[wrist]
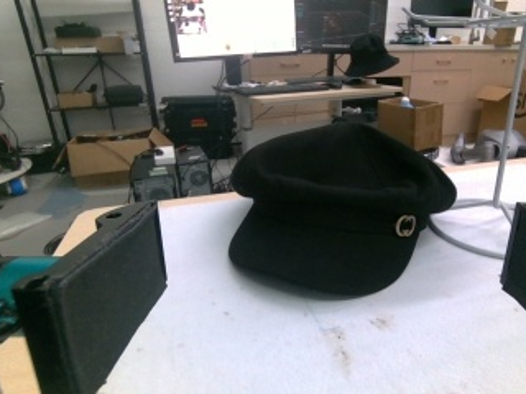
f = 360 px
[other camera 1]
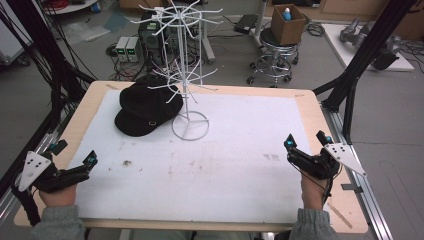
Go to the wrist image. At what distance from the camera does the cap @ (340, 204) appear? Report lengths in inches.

About 11.8 in.

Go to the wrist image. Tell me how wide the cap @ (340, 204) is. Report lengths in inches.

About 7.3 in.

